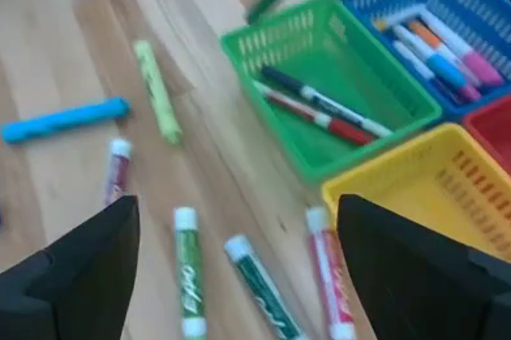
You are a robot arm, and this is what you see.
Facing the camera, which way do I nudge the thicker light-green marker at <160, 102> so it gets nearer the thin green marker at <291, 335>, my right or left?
Left

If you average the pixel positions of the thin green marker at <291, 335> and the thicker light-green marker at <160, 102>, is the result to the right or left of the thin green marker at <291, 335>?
Left

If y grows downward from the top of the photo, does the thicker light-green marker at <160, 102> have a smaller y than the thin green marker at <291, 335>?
Yes

